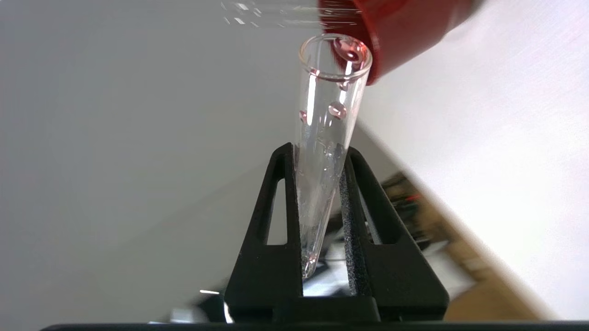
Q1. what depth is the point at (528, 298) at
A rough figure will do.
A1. 36 centimetres

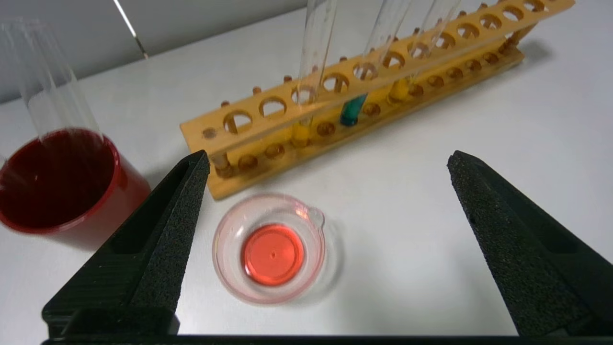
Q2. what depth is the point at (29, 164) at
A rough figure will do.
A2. 23 centimetres

